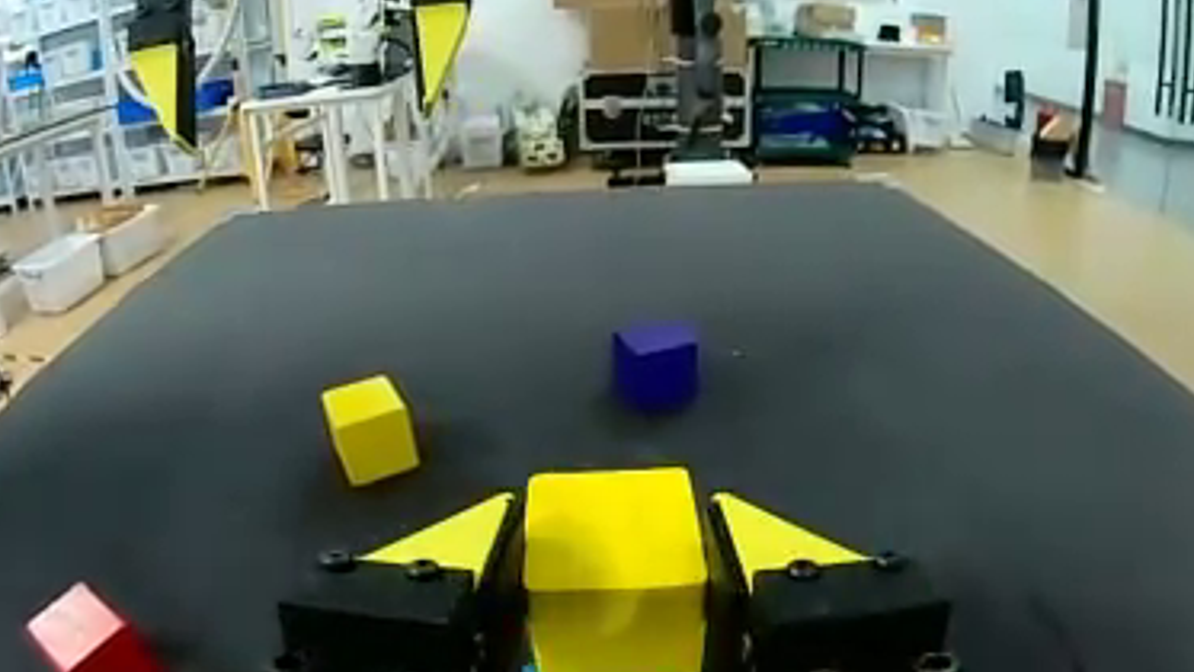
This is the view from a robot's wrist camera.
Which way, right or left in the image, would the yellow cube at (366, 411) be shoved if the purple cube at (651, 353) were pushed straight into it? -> left
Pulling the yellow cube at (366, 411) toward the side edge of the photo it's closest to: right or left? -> left
